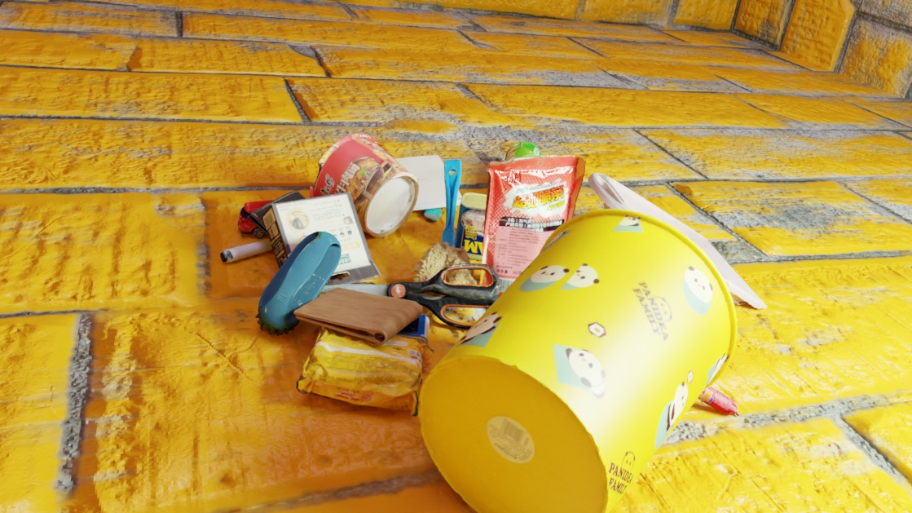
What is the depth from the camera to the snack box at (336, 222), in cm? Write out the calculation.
Opposite edges: (306, 198), (335, 283)
True size across the view ≈ 11.8 cm
Apparent size = √((335 − 306)² + (283 − 198)²) = 90 px
Focal length ≈ 750 px
Distance from the camera = focal length × true size / apparent size = 750 × 11.8 / 90 = 98.3 cm
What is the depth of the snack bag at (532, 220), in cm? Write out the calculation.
Opposite edges: (505, 161), (505, 288)
True size across the view ≈ 16.3 cm
Apparent size = 288 − 161 = 127 px
Distance from the camera = focal length × true size / apparent size = 750 × 16.3 / 127 = 96.3 cm
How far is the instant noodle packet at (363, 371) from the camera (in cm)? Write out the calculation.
Opposite edges: (306, 358), (422, 377)
True size across the view ≈ 12.5 cm
Apparent size = √((422 − 306)² + (377 − 358)²) = 118 px
Distance from the camera = focal length × true size / apparent size = 750 × 12.5 / 118 = 79.4 cm
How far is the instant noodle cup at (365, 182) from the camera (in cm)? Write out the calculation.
Opposite edges: (323, 153), (411, 212)
True size across the view ≈ 15.8 cm
Apparent size = √((411 − 323)² + (212 − 153)²) = 106 px
Distance from the camera = focal length × true size / apparent size = 750 × 15.8 / 106 = 111.8 cm
